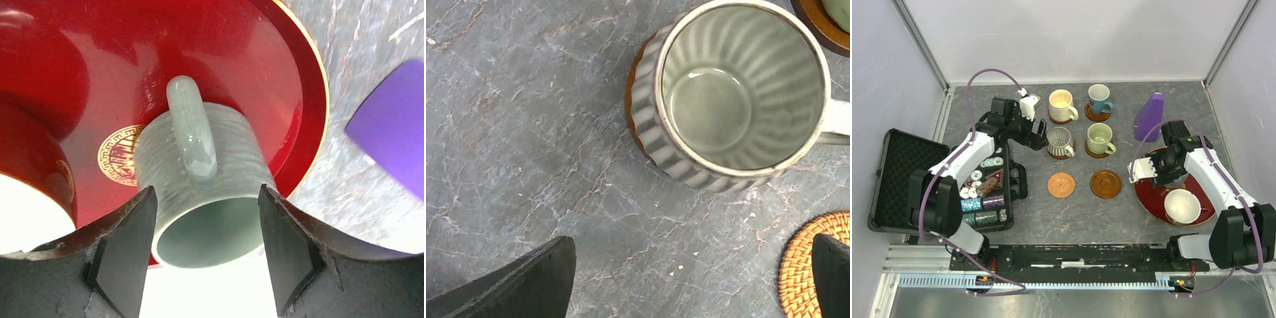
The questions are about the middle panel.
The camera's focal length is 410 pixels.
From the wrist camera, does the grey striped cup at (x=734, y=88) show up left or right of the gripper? Right, as far as I can tell.
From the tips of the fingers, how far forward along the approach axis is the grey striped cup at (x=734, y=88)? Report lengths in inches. I'd say 5.6 inches.
